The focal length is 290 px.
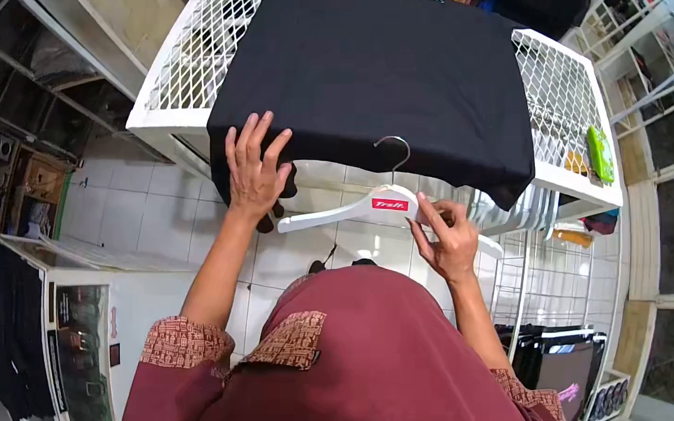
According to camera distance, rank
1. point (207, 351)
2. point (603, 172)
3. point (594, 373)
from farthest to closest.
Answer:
point (594, 373) > point (603, 172) > point (207, 351)

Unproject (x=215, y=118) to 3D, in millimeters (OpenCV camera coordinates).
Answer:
(-187, -145, 406)

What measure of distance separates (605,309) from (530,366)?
0.929 metres

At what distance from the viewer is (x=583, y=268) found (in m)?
1.988

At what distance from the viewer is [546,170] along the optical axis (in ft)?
1.282

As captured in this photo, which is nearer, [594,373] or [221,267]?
[221,267]

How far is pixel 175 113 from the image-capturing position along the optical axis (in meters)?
0.418

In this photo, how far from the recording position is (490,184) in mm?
408

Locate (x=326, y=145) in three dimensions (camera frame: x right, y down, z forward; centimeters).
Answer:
(-1.5, -9.2, 40.4)

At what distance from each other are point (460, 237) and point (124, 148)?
1.998 m

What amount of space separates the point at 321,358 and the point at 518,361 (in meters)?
0.788

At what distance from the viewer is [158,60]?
17.19 inches

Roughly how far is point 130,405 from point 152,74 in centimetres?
54.1

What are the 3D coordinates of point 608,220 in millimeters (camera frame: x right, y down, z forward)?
(1102, 17, 786)

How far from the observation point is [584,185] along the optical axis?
38.6 cm

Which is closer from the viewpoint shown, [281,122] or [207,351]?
[207,351]

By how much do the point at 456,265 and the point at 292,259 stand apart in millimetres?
1173

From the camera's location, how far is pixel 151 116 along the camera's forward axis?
41.8 centimetres

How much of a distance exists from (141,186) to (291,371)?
1757 millimetres

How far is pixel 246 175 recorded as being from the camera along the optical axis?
1.352 feet

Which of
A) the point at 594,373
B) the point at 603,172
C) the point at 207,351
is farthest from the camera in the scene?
the point at 594,373

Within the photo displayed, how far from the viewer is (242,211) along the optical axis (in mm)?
437
